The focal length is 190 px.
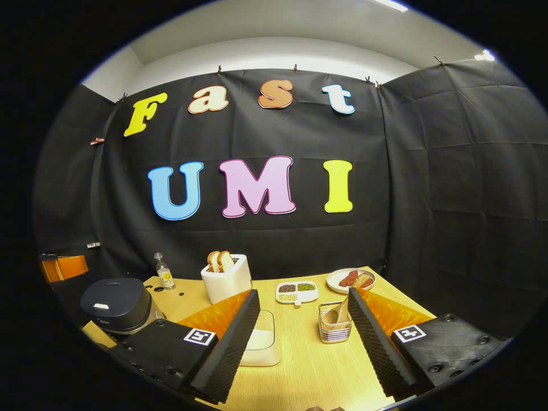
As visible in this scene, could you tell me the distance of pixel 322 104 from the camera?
3.105 feet

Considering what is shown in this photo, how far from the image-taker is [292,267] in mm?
911

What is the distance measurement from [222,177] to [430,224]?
115.3 centimetres

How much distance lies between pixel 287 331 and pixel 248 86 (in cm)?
134.4

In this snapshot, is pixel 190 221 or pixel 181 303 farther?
pixel 190 221

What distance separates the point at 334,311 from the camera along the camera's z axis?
1.219ft

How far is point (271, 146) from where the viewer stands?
2.987ft

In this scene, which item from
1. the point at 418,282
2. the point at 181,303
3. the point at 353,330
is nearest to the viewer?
the point at 353,330

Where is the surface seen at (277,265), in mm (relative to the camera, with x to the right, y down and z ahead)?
(12, 351, 904)

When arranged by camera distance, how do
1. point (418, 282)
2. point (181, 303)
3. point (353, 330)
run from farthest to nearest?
point (418, 282), point (181, 303), point (353, 330)

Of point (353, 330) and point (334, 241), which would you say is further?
point (334, 241)

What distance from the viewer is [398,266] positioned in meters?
0.890

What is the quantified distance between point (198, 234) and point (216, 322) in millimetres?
863

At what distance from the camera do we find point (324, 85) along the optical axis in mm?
950

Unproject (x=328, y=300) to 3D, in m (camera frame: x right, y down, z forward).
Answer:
(0.183, 0.390, 0.552)

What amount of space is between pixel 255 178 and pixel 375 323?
2.860 ft

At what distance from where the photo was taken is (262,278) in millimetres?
897

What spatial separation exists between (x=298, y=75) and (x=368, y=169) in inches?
34.54

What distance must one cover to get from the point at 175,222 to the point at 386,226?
1.226 meters

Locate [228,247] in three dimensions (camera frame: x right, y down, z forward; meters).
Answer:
(-0.235, 0.236, 0.882)

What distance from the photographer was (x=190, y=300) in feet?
1.947

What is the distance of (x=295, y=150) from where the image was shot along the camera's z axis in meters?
0.925
